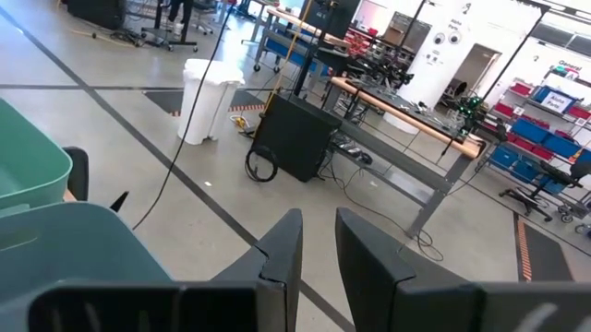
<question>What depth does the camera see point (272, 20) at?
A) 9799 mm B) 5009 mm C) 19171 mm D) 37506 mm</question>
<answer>B</answer>
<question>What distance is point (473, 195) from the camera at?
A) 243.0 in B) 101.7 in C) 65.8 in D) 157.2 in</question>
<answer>D</answer>
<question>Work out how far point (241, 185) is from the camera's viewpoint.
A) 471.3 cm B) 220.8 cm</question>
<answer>B</answer>
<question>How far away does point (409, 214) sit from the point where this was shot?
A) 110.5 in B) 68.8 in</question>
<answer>A</answer>
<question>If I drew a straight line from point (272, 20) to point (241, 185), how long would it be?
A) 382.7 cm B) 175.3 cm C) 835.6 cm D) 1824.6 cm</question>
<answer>A</answer>
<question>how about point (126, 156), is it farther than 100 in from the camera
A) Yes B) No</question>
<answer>B</answer>
